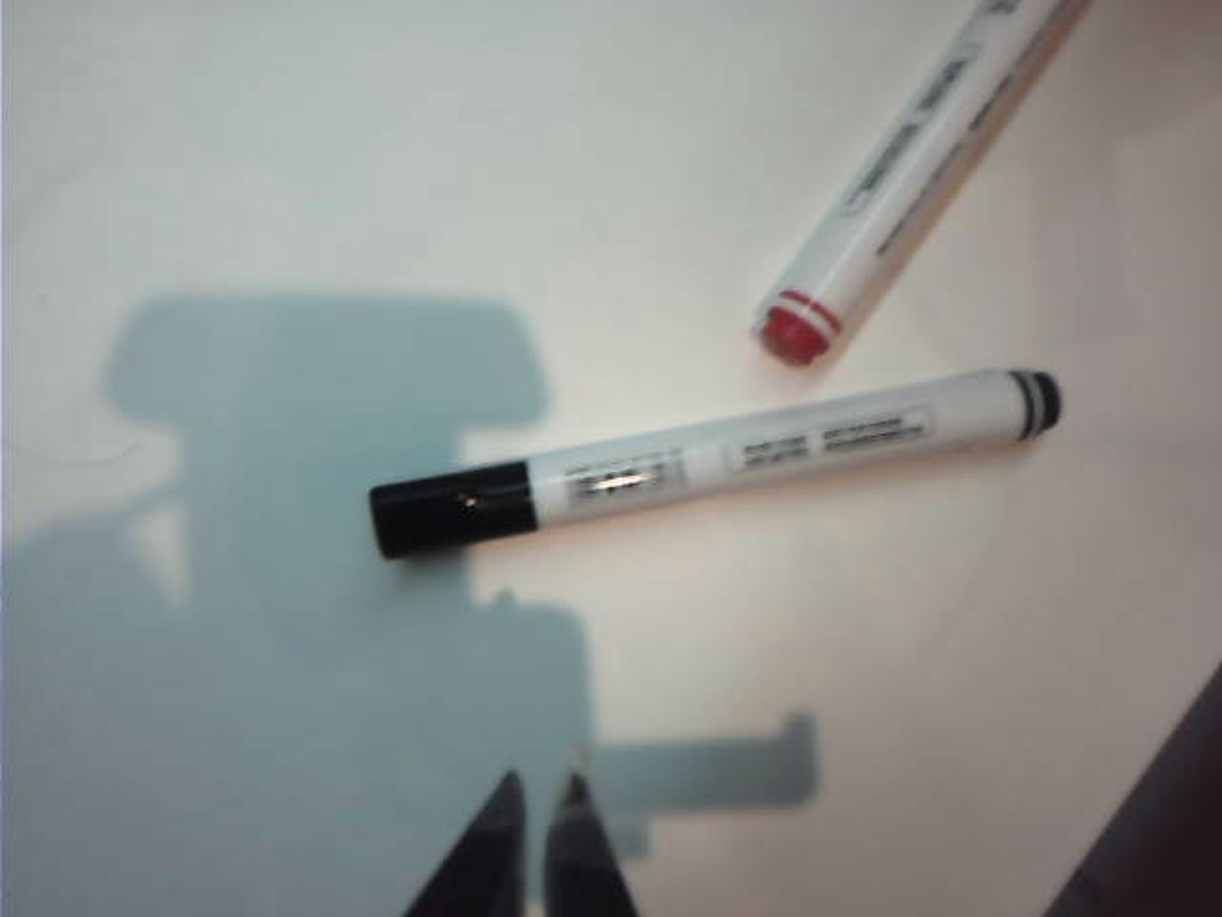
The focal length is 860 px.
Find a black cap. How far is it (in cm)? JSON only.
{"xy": [447, 511], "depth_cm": 16.9}
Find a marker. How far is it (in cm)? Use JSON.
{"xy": [990, 405], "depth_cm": 18.2}
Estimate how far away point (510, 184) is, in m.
0.183
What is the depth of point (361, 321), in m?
0.180
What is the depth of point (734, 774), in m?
0.190
